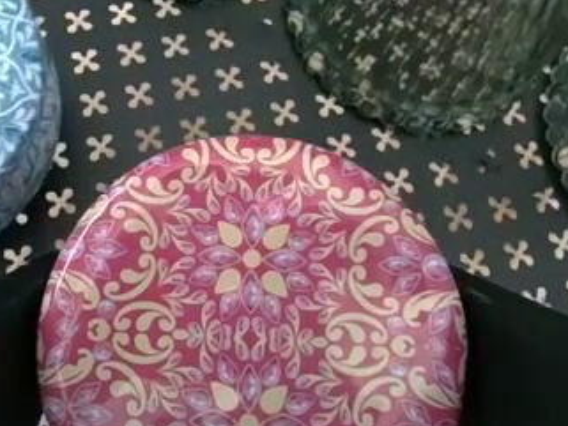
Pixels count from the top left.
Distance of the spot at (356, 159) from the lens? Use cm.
14.1
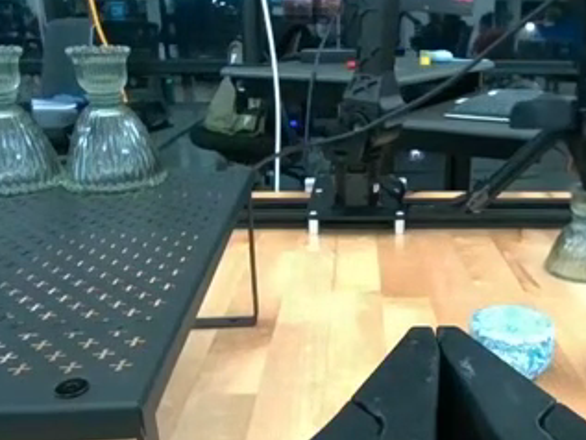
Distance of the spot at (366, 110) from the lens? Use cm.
70.2
